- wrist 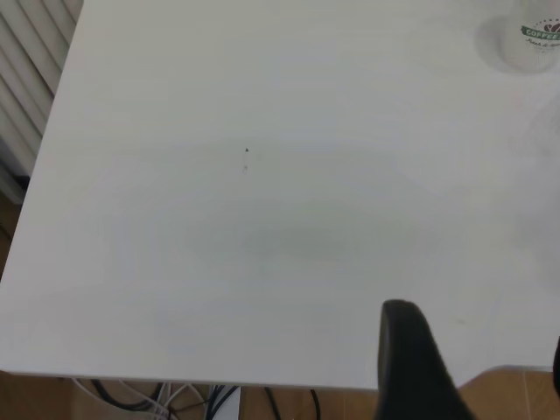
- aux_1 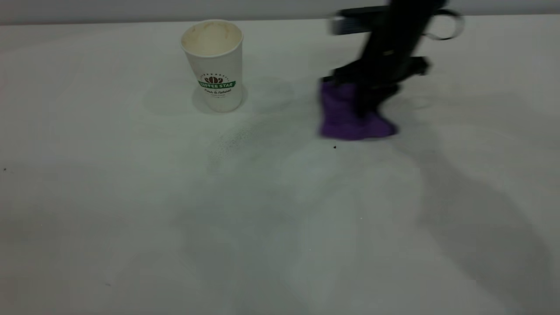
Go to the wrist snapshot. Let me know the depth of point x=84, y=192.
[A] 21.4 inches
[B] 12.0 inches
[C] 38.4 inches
[A] 21.4 inches
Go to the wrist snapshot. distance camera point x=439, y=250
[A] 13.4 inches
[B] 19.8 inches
[B] 19.8 inches
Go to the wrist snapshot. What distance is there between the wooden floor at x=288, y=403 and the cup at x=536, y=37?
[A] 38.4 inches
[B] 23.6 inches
[A] 38.4 inches
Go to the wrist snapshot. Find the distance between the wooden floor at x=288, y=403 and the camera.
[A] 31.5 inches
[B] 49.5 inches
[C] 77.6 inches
[B] 49.5 inches
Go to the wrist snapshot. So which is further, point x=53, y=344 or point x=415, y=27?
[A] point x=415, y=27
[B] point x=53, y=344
[A] point x=415, y=27
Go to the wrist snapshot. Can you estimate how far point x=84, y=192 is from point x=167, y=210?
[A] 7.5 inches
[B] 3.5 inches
[B] 3.5 inches
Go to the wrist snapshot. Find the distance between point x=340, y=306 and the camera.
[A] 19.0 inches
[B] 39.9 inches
[A] 19.0 inches
